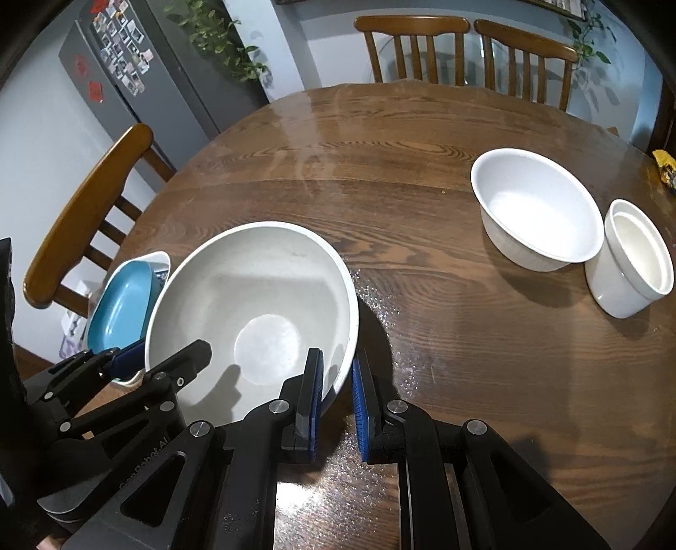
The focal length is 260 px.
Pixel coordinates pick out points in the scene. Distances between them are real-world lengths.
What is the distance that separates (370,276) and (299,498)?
16.5 cm

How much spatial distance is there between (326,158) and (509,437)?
317 mm

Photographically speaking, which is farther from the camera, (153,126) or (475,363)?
(153,126)

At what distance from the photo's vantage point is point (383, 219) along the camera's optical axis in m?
0.218

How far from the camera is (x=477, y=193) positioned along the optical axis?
0.493 feet

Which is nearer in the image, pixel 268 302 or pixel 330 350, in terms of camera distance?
pixel 330 350

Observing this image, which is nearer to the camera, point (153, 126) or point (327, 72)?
point (153, 126)

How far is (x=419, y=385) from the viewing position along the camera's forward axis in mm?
145

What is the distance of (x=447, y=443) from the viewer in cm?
6.3

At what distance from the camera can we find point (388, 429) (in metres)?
0.071

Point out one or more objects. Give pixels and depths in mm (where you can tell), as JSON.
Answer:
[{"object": "large white bowl", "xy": [254, 304], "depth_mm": 186}, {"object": "blue dish", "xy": [122, 304], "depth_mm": 233}, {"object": "medium white bowl", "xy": [536, 206], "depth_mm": 177}, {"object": "grey fridge", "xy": [139, 84]}, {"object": "small white cup-like bowl", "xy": [634, 261]}]

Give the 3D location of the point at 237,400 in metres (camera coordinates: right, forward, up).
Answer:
(-0.068, 0.152, -0.084)

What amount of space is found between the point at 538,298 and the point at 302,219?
0.213 meters

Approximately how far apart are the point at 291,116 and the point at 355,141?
0.178 m

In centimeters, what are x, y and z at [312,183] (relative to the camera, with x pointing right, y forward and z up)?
(-2.7, 26.5, 9.7)

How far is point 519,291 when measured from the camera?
157mm

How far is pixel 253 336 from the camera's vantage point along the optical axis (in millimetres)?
181

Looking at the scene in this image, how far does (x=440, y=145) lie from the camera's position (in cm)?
25.9
